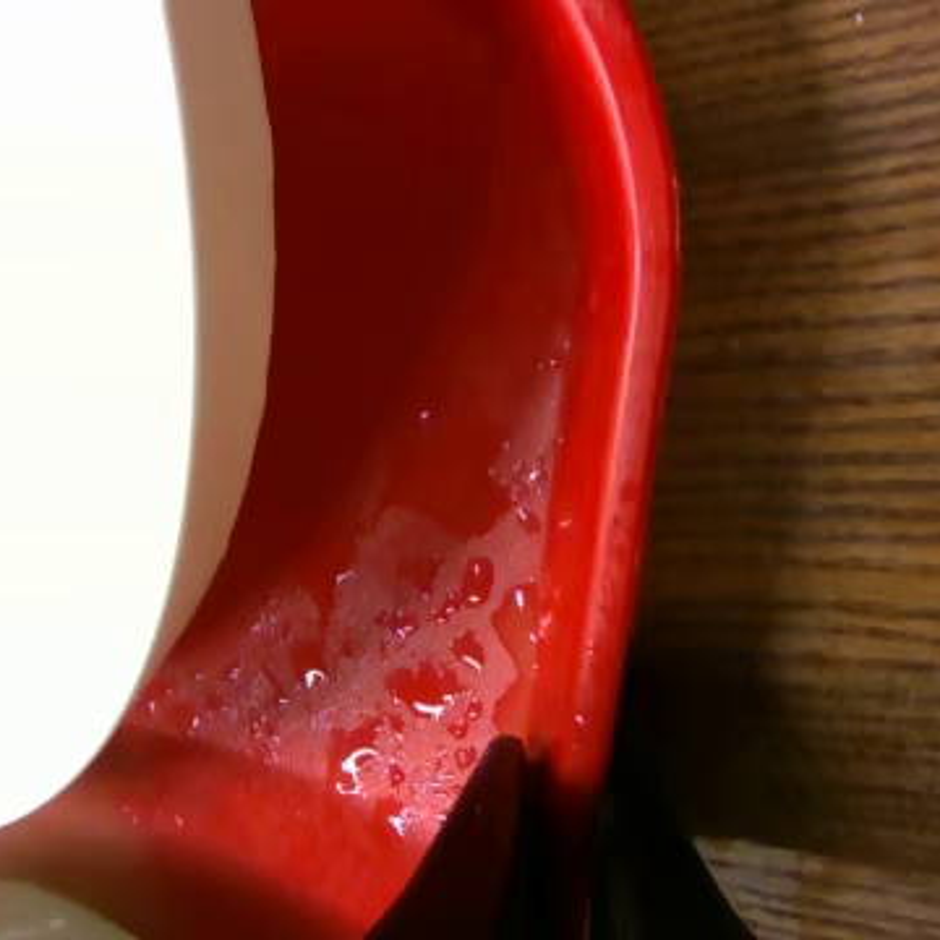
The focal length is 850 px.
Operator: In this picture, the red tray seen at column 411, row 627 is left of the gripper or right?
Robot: Left.
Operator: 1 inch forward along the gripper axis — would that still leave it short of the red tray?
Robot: No.
